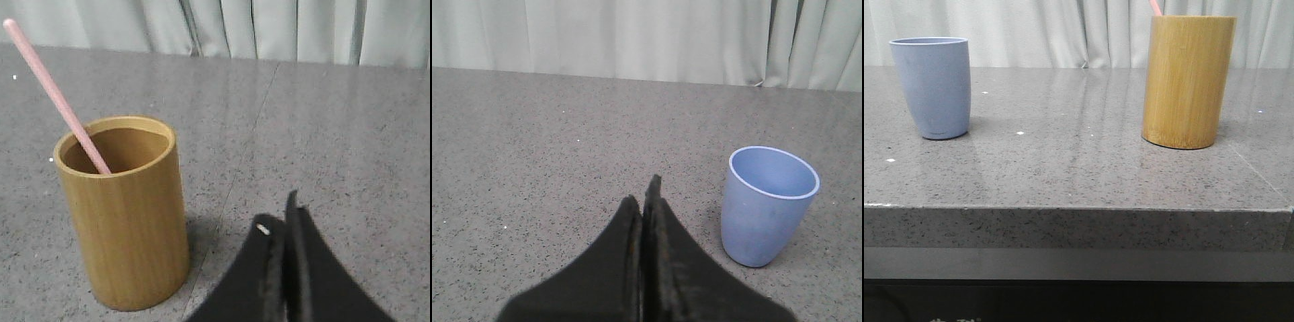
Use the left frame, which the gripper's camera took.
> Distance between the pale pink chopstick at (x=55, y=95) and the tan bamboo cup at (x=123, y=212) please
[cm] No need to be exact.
10
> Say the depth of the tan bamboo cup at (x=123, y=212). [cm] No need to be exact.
31
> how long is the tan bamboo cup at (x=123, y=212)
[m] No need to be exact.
0.15
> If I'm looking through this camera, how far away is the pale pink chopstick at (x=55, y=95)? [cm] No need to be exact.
32
